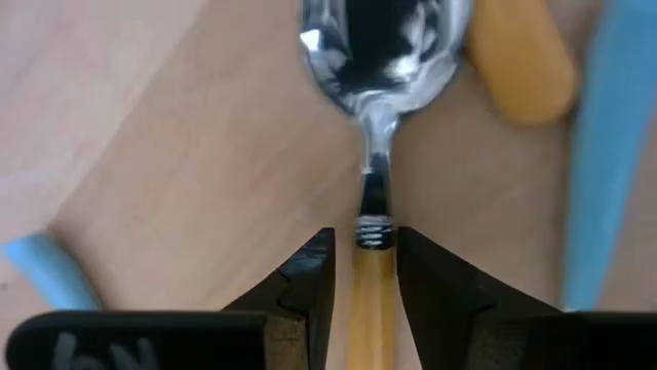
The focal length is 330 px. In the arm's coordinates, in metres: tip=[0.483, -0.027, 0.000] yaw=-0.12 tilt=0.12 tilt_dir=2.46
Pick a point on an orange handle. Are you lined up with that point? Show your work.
Orange handle: at (372, 307)
Where the gripper would land: (362, 245)
Gap right in the image ≈ 0.004 m
Gap up in the image ≈ -0.015 m
Image right, in the arm's axes = (cos(yaw), sin(yaw)) = (cos(-0.12), sin(-0.12)) = (0.993, -0.120)
Image up, in the arm's axes = (-sin(yaw), cos(yaw)) = (0.120, 0.993)
Move = gap right × image right + gap up × image up = 0.004 × (0.993, -0.120) + (-0.015) × (0.120, 0.993) = (0.002, -0.015) m
Goal = tip + move = (0.483, -0.027) + (0.002, -0.015) = (0.485, -0.042) m
Distance to move = √(0.002² + (-0.015)²) = 0.015 m
Lined up (within 0.02 m)? 0.015 < 0.02, so yes
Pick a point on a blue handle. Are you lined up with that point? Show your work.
Blue handle: at (616, 154)
Where the gripper would land: (362, 245)
Gap right in the image ≈ 0.065 m
Gap up in the image ≈ 0.033 m
Image right, in the arm's axes = (cos(yaw), sin(yaw)) = (cos(-0.12), sin(-0.12)) = (0.993, -0.120)
Image up, in the arm's axes = (-sin(yaw), cos(yaw)) = (0.120, 0.993)
Move = gap right × image right + gap up × image up = 0.065 × (0.993, -0.120) + 0.033 × (0.120, 0.993) = (0.069, 0.025) m
Goal = tip + move = (0.483, -0.027) + (0.069, 0.025) = (0.552, -0.002) m
Distance to move = √(0.069² + 0.025²) = 0.073 m
Lined up (within 0.02 m)? 0.073 ≥ 0.02, so no
